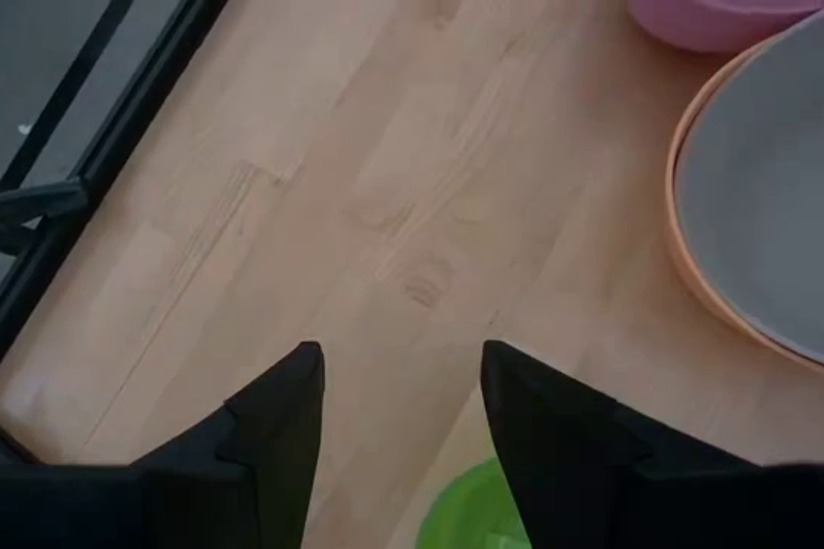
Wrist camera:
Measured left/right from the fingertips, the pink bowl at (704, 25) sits 6.4 inches right.
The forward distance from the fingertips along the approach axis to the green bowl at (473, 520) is 4.7 inches.
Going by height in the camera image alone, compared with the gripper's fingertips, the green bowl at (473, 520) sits lower.
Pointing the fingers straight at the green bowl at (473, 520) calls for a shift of 2.0 inches right and 6.7 inches down.
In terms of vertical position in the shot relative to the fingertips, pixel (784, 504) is further down.
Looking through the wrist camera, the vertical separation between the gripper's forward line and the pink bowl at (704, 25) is 3.6 inches up.
